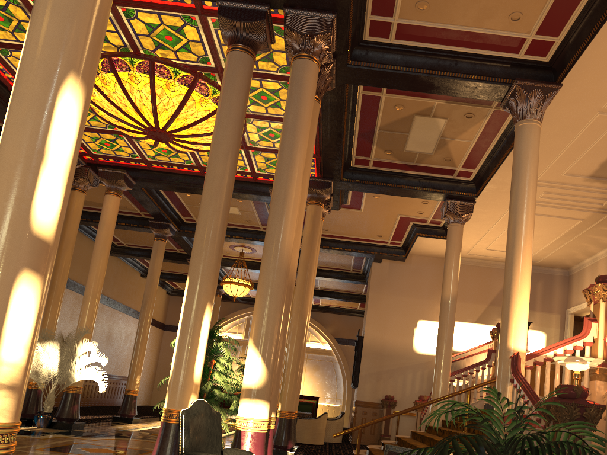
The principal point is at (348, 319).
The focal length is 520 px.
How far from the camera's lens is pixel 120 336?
2225 cm

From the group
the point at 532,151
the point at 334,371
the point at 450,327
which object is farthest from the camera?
the point at 334,371

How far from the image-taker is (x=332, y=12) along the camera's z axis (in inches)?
249

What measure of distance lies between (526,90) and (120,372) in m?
20.6

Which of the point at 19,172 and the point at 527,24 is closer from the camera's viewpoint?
the point at 19,172

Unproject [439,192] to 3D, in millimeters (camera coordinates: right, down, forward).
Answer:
(2035, -2747, 11193)

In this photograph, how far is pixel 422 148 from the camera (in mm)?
9971

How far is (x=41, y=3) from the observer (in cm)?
264

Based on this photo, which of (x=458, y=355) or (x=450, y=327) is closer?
(x=450, y=327)

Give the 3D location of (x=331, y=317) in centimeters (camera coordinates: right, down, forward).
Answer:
(-68, -11, 2813)

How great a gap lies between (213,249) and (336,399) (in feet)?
72.0

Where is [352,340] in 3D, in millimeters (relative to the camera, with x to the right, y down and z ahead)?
(500, 1176, 27940)

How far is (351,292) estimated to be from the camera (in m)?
23.5

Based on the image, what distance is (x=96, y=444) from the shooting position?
30.2ft

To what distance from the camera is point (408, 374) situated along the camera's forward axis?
1656cm

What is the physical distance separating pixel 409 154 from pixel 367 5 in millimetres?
3915

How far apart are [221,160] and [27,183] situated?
386 cm

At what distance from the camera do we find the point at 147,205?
14009 mm

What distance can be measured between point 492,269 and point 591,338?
33.9 feet

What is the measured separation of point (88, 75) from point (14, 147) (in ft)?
1.86

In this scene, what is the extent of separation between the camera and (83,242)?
18.2 meters

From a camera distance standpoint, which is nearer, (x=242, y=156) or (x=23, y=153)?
(x=23, y=153)

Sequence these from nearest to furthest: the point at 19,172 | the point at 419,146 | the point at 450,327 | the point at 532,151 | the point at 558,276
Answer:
the point at 19,172
the point at 532,151
the point at 419,146
the point at 450,327
the point at 558,276
